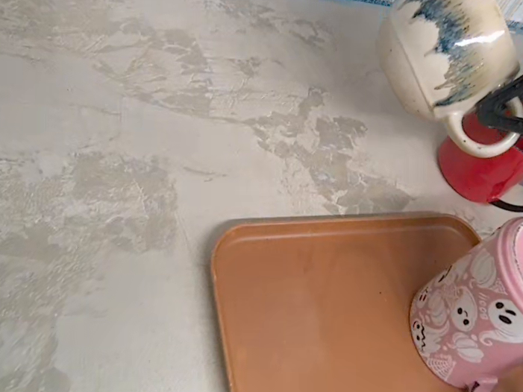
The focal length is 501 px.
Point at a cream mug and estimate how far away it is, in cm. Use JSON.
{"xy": [448, 44], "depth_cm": 33.9}
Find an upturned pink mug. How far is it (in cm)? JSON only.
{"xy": [483, 319], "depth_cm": 34.4}
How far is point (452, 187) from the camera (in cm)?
52.9
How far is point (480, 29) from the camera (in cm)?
33.6
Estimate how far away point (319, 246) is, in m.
0.417
